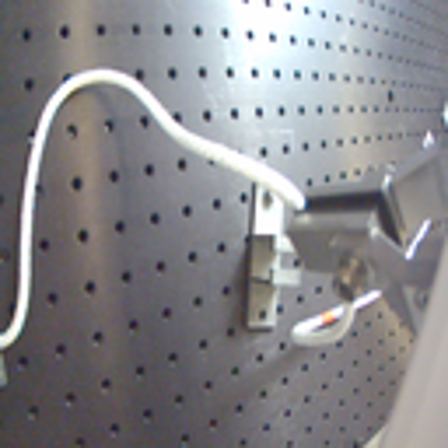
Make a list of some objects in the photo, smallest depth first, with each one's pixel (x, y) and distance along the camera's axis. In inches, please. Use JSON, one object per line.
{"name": "metal pegboard", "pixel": [138, 334], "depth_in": 9.3}
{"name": "metal mounting bracket", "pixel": [267, 278], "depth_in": 10.9}

